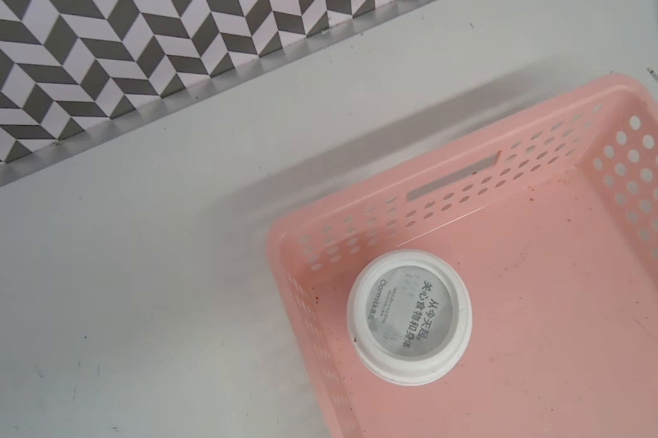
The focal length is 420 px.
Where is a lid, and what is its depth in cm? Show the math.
Position in the image: (409, 299)
Endpoints: (347, 317), (471, 317)
Size in the image = 471 - 347 = 124 px
Physical size: about 6.9 cm
Distance from the camera = focal length * physical size / size in the image = 420 * 6.9 / 124 = 23.4 cm
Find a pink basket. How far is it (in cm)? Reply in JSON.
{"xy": [652, 370], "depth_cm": 29.2}
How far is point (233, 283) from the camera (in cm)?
33.1
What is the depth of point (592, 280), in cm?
31.4
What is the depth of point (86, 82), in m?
0.356
